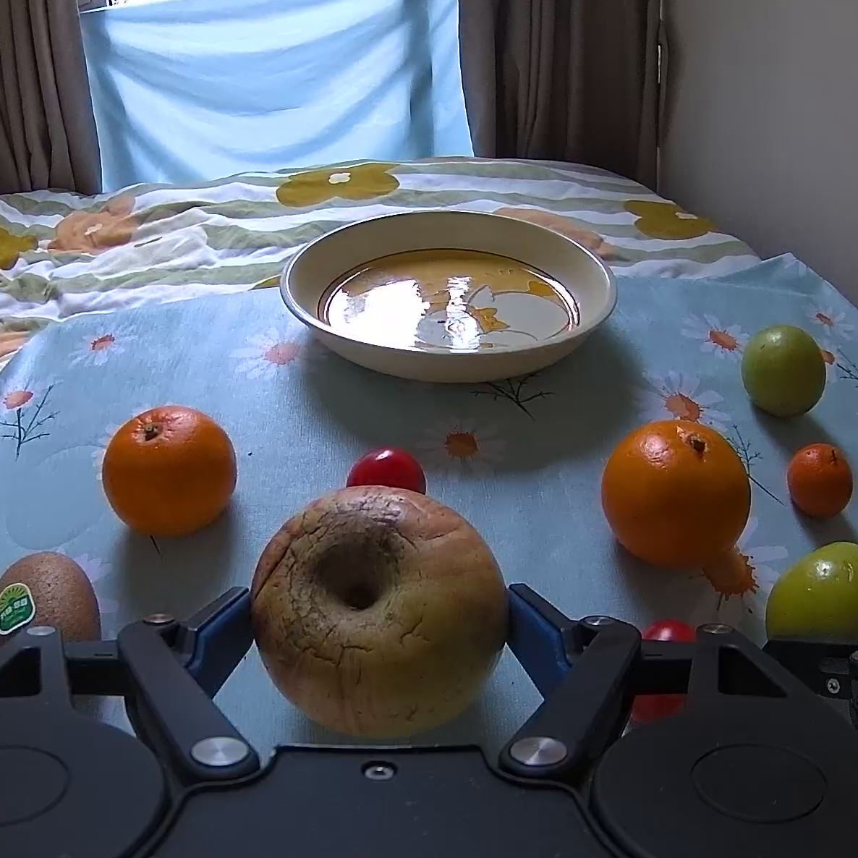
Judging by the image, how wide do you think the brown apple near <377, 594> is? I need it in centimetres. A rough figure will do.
6 centimetres
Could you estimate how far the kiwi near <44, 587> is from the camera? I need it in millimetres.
162 millimetres
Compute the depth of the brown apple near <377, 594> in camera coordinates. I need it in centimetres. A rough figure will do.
13 centimetres
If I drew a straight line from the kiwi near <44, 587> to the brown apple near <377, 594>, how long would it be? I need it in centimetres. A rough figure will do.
12 centimetres
